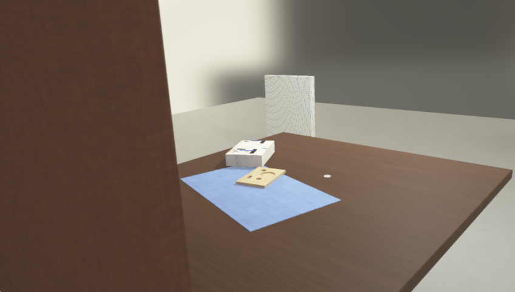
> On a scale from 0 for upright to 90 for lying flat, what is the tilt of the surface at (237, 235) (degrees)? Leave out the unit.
90
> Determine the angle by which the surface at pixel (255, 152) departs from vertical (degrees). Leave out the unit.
89
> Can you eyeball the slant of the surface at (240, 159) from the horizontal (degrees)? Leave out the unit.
90
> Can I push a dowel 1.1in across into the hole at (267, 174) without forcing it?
Yes
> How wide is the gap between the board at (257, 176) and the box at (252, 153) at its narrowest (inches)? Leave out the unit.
0.7
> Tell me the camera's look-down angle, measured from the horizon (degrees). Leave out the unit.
15
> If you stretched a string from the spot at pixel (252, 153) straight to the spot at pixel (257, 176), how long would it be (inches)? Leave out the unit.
5.4
